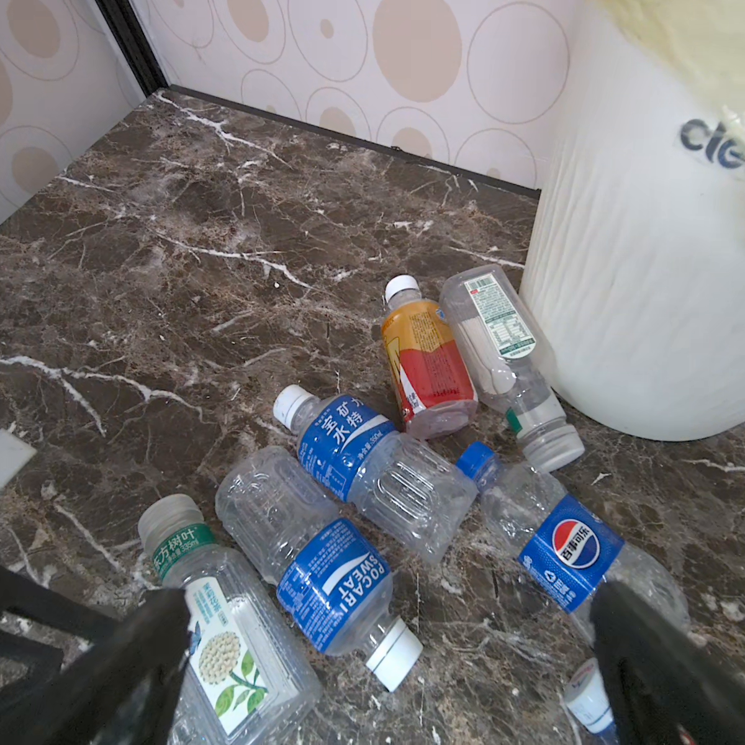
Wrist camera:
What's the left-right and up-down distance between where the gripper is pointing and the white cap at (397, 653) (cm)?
For a straight-on approach to the white cap at (397, 653), shift the end effector 0.6 centimetres to the right and 16.0 centimetres down.

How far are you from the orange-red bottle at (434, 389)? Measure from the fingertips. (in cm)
Measured from the fingertips, the orange-red bottle at (434, 389) is 21.6 centimetres away.

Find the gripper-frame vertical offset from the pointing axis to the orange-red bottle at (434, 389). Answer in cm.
The TCP, moving up or down in the tool frame to center on the orange-red bottle at (434, 389), needs to go 6.2 centimetres down.

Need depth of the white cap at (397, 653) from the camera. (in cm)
The z-distance from the camera to the white cap at (397, 653) is 24.2 centimetres.

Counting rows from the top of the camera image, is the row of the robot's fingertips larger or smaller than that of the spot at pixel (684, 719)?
The row number is smaller for the robot's fingertips.

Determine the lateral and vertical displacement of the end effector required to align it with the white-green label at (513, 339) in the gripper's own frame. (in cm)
To center the white-green label at (513, 339) on the tool axis, the gripper moves 9.7 centimetres to the right and 3.8 centimetres down.

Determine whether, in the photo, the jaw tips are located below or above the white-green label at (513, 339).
In the photo, the jaw tips are below the white-green label at (513, 339).

